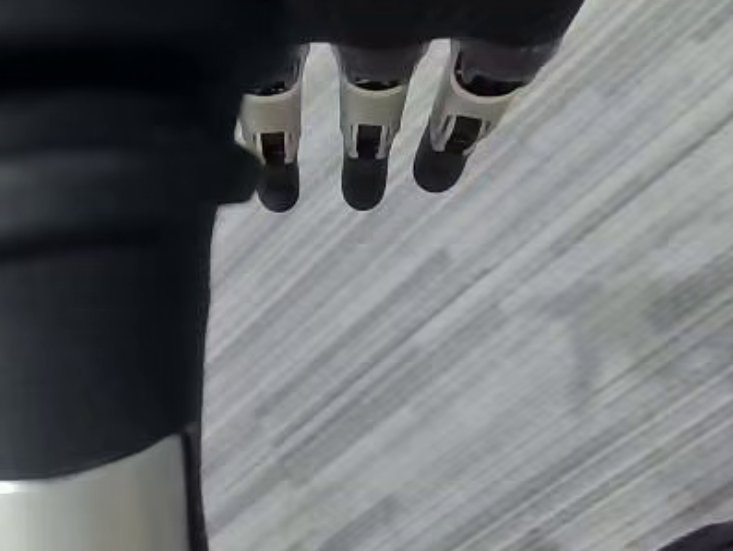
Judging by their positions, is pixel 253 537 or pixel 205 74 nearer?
pixel 205 74

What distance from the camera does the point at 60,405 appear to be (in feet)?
0.211

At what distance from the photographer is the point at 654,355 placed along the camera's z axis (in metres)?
0.567

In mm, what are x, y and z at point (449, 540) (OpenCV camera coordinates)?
(90, 281, 571)

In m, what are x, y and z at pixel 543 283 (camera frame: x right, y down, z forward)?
(0.189, 0.012, 0.632)

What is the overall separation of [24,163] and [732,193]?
662 millimetres

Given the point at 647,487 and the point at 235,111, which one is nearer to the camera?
the point at 235,111

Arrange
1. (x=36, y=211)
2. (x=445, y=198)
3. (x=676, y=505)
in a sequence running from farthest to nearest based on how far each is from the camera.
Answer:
(x=445, y=198), (x=676, y=505), (x=36, y=211)

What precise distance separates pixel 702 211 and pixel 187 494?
0.633m

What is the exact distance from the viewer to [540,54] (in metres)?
0.107

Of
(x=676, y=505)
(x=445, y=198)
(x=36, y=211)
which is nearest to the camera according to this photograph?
(x=36, y=211)

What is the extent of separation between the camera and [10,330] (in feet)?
0.198

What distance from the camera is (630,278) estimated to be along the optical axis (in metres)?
0.601

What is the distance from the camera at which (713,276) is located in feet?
1.885

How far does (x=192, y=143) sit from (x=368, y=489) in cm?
61.6

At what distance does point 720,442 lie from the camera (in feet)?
1.711

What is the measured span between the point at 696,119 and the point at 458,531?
1.592ft

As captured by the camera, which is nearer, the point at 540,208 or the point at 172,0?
the point at 172,0

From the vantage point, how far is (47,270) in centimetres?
6.1

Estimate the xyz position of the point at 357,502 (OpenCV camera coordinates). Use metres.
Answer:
(-0.009, 0.265, 0.627)

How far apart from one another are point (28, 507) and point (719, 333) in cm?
61.4

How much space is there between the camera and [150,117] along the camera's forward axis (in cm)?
6.6

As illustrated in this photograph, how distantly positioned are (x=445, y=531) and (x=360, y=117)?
524mm
